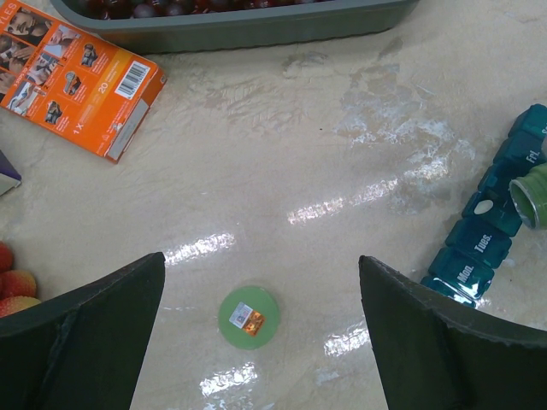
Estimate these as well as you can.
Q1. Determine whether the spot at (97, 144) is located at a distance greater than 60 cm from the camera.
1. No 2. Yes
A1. 1.

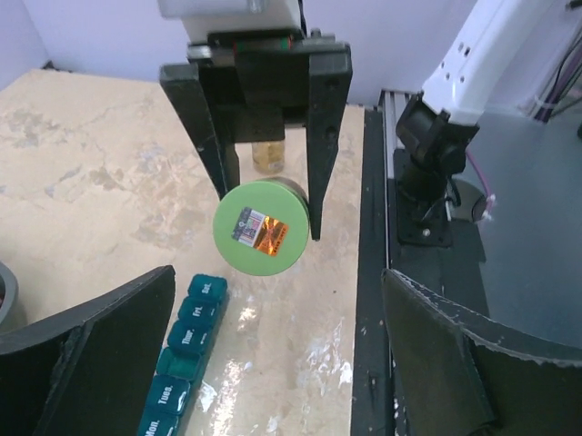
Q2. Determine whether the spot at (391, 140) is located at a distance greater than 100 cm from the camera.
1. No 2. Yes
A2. 1.

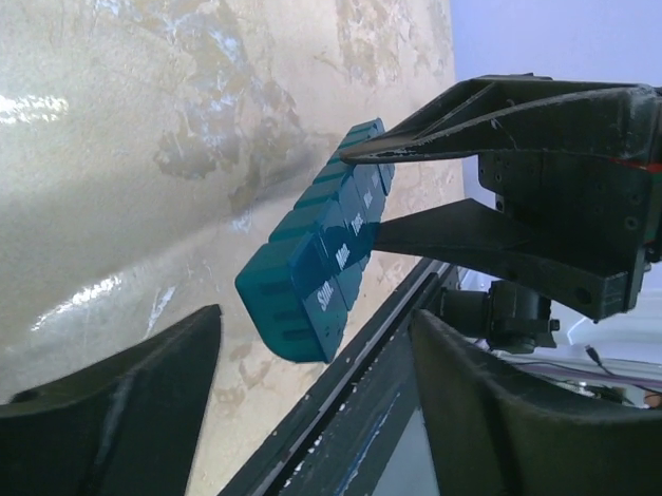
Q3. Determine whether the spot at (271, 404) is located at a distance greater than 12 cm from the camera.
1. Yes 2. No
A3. 1.

